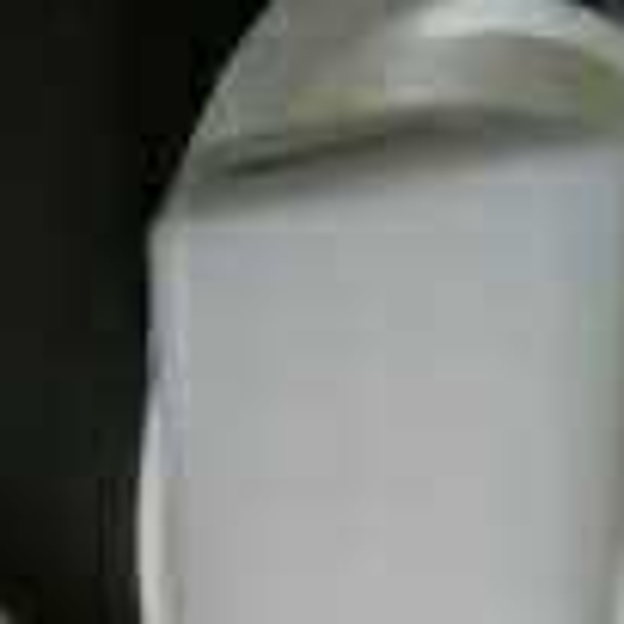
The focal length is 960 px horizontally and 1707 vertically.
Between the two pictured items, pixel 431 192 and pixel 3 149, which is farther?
pixel 3 149

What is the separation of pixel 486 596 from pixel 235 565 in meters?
0.020

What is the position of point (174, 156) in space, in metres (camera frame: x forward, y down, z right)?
(0.170, -0.016, -0.024)

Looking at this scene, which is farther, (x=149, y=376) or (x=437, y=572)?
(x=149, y=376)

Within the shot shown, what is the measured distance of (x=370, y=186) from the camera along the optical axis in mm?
71

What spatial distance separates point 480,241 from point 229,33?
9.9 cm

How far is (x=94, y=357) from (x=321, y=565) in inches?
4.30

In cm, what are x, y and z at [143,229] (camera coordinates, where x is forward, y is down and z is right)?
(17.3, -0.8, -3.0)

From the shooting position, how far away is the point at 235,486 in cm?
7.5

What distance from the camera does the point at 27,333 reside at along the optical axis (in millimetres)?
176

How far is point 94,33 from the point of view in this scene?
163 mm

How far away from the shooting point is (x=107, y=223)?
0.172m

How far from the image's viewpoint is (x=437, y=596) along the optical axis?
7.9cm

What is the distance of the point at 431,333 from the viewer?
0.243ft

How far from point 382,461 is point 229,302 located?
14 millimetres

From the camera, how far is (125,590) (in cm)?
19.1

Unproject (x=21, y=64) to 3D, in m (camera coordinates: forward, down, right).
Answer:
(0.163, -0.024, -0.050)

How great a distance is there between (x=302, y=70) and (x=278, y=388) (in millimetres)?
75

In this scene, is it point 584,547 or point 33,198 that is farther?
point 33,198

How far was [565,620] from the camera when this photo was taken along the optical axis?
0.081 meters
